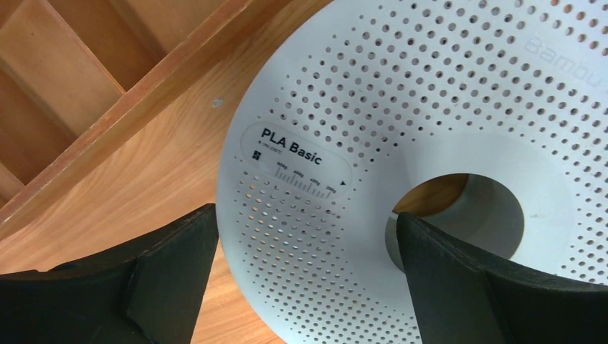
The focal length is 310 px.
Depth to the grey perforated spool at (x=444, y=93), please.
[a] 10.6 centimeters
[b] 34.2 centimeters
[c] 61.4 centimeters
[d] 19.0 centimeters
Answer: a
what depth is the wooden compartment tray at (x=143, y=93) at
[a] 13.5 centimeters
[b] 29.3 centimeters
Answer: a
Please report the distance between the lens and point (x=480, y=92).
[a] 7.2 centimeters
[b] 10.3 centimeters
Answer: b
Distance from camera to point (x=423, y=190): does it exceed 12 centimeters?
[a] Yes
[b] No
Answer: a
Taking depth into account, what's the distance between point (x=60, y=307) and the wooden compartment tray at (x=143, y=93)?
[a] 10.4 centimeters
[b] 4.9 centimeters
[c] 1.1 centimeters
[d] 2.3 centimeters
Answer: a
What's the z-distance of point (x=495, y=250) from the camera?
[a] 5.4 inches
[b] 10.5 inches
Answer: a
